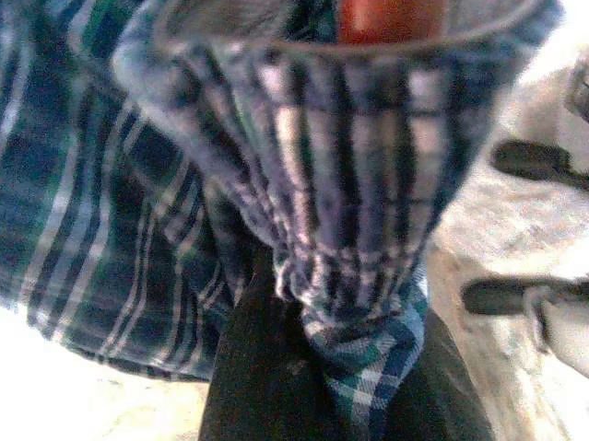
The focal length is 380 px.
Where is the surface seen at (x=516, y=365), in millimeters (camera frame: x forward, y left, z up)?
(628, -374, -244)

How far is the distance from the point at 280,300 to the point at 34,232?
66mm

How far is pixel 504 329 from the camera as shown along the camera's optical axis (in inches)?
24.99

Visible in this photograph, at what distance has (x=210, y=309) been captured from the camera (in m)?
0.10

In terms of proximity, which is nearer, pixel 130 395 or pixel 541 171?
pixel 541 171

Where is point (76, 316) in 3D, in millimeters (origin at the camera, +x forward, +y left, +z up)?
(94, 54, -24)

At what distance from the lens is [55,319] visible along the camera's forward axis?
0.305 feet

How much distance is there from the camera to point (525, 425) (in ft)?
2.04

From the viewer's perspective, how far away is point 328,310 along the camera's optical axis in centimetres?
5.8

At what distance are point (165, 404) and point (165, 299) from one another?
858 mm

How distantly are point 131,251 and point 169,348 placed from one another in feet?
0.09

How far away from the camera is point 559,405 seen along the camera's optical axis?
61.0 centimetres

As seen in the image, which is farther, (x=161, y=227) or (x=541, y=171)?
(x=541, y=171)

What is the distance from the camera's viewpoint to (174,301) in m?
0.10

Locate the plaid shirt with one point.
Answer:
[348,183]

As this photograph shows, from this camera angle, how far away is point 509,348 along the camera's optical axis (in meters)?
0.63

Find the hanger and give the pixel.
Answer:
(390,17)

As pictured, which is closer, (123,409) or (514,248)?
(514,248)
